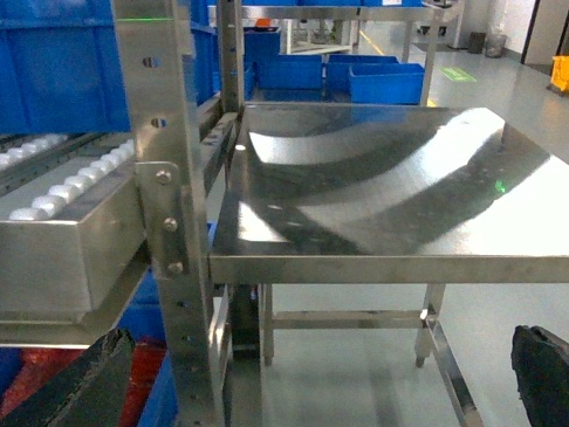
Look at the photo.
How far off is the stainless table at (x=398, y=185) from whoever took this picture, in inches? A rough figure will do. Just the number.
27
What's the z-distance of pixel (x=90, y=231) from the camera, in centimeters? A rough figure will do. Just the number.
32
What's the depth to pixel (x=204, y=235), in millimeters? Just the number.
482
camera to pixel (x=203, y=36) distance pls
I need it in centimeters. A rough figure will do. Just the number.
100
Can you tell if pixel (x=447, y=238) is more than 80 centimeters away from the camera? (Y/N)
N
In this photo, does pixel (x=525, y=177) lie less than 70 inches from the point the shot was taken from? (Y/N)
Y
